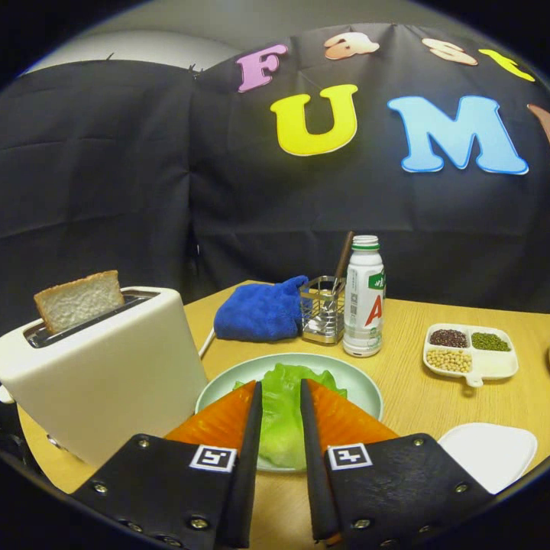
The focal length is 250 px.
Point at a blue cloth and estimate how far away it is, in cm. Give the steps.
Pixel: (260, 312)
Opposite edges: (214, 320), (298, 306)
Apparent span = sqrt((298 - 214)**2 + (320 - 306)**2) = 85 px
Actual span ~ 16.1 cm
Depth = focal length * actual span / apparent span = 250 * 16.1 / 85 = 47.4 cm
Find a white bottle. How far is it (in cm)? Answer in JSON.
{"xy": [363, 298], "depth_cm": 34.3}
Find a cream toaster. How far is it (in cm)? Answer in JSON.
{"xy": [109, 374], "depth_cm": 15.2}
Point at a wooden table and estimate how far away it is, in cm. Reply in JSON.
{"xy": [431, 400], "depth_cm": 24.2}
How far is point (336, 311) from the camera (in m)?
0.410
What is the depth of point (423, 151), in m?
0.510
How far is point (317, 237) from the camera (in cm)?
76.1
